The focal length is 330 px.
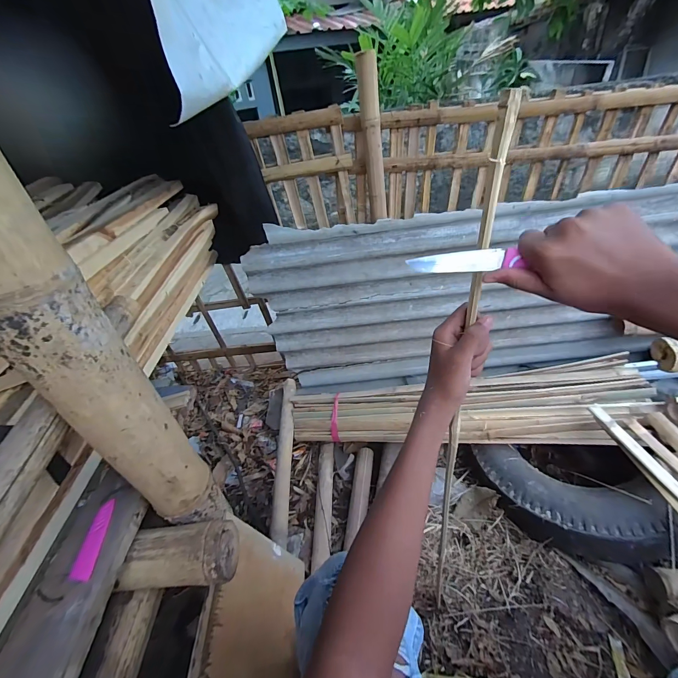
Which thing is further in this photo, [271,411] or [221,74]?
[271,411]

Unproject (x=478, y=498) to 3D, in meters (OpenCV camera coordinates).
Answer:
(0.374, 0.425, 0.892)

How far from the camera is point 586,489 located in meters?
0.76

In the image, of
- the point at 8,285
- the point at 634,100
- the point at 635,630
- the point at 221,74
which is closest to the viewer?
the point at 8,285

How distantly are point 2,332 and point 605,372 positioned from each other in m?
1.14

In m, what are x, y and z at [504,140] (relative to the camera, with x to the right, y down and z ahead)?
(0.133, -0.161, 0.258)

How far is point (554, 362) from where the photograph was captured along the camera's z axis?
1.11m

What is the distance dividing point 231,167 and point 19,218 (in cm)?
71.3

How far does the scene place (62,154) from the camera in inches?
34.41

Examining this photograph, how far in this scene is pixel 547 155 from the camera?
0.95m

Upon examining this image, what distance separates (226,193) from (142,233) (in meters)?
0.28

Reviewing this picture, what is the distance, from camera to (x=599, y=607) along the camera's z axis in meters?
0.73

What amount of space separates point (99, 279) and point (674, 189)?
1.35 m

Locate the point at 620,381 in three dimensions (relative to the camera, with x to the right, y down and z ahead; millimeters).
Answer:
(723, 106, 838)

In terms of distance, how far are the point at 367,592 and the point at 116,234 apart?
761mm

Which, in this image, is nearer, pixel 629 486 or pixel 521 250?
pixel 521 250

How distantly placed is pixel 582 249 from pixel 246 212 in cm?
92.1

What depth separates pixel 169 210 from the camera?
2.881 feet

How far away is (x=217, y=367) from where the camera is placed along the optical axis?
1490 mm

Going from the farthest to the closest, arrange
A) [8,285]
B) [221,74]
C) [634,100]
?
[634,100] > [221,74] > [8,285]

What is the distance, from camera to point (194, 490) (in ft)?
1.62

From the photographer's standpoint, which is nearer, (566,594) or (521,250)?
(521,250)

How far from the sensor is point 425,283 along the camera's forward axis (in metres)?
1.00
